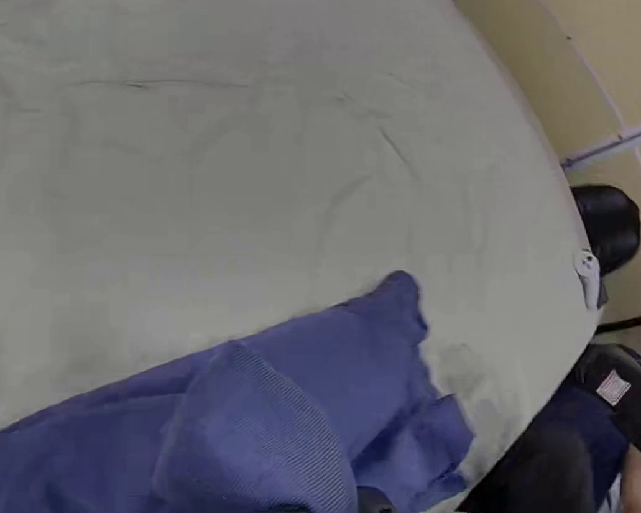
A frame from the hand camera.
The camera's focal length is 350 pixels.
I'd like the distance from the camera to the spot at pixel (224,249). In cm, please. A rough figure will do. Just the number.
23

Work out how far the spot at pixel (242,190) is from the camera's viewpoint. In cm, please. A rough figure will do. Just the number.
26

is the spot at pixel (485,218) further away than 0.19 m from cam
yes

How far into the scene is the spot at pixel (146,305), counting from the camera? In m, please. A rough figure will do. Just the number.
0.19

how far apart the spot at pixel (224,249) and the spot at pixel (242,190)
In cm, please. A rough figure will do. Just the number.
5

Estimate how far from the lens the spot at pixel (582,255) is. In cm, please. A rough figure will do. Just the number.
67

